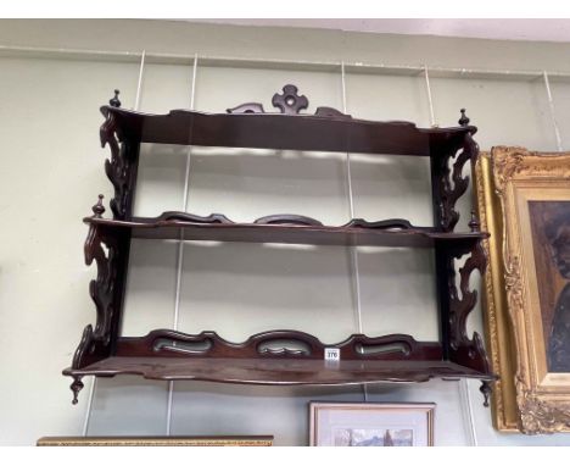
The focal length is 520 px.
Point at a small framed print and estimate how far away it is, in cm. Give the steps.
Location: (372, 425)
Edge pixels: (311, 423), (432, 425)
Apparent size = √((432 − 311)² + (425 − 423)²) = 121 px
Physical size ≈ 27.0 cm
Distance from the camera = focal length × physical size ÷ apparent size = 520 × 27.0 ÷ 121 = 116.0 cm
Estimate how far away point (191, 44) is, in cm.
138.8
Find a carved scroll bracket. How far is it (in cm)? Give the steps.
Location: (102, 292)
Edge pixels: (76, 401), (102, 197)
Apparent size = √((102 − 76)² + (401 − 197)²) = 206 px
Physical size ≈ 44.8 cm
Distance from the camera = focal length × physical size ÷ apparent size = 520 × 44.8 ÷ 206 = 113.1 cm
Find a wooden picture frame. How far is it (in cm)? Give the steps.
Location: (158, 440)
Edge pixels: (37, 443), (270, 440)
Apparent size = √((270 − 37)² + (443 − 440)²) = 233 px
Physical size ≈ 48.9 cm
Distance from the camera = focal length × physical size ÷ apparent size = 520 × 48.9 ÷ 233 = 109.1 cm
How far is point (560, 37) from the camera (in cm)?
144.7
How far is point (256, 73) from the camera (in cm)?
139.4
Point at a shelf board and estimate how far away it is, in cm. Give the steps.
Location: (275, 371)
Edge pixels: (63, 371), (491, 375)
Apparent size = √((491 − 63)² + (375 − 371)²) = 428 px
Physical size ≈ 89.9 cm
Distance from the camera = focal length × physical size ÷ apparent size = 520 × 89.9 ÷ 428 = 109.2 cm
